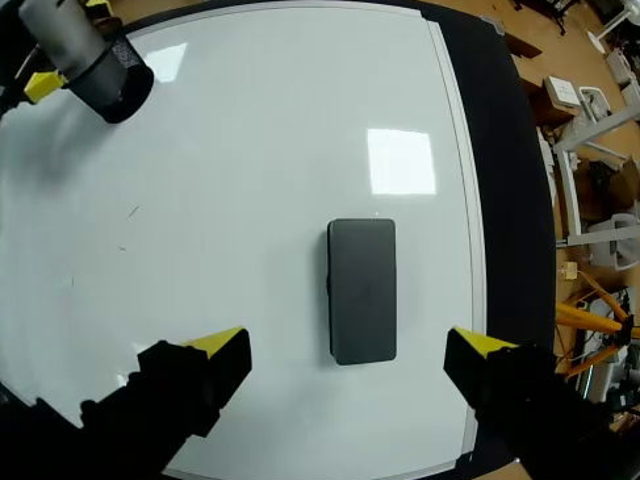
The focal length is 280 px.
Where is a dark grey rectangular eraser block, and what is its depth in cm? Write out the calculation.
Location: (362, 245)
Opposite edges: (328, 292), (395, 290)
Size in pixels = sqrt((395 - 328)**2 + (292 - 290)**2) = 67 px
True size ~ 4.7 cm
Distance from the camera = focal length * true size / size in pixels = 280 * 4.7 / 67 = 19.6 cm
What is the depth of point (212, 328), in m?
0.215
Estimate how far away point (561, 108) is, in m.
0.935
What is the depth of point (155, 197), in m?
0.220
